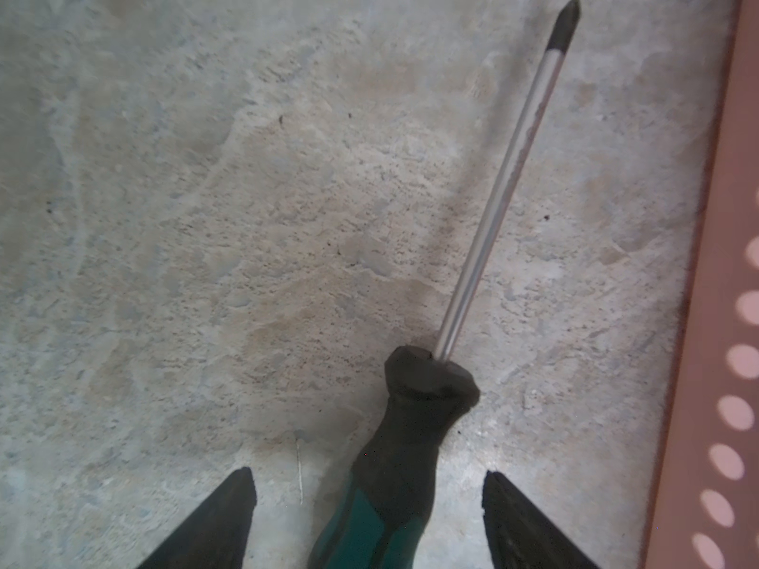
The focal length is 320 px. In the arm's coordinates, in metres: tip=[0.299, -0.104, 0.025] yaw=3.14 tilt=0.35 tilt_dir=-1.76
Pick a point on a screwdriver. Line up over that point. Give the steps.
Screwdriver: pixel (402, 444)
Spot straight below the gripper: (372, 473)
Error right in the image ≈ 0.009 m
Error up in the image ≈ 0.008 m
Image right, in the arm's axes = (cos(yaw), sin(yaw)) = (cos(3.14), sin(3.14)) = (-1.000, 0.002)
Image up, in the arm's axes = (-sin(yaw), cos(yaw)) = (-0.002, -1.000)
Move = error right × image right + error up × image up = 0.009 × (-1.000, 0.002) + 0.008 × (-0.002, -1.000) = (-0.009, -0.008) m
New position = tip + move = (0.299, -0.104) + (-0.009, -0.008) = (0.290, -0.112) m
Distance to move = √((-0.009)² + (-0.008)²) = 0.012 m
Lined up to begin with (within 0.02 m)? 0.012 < 0.02, so yes
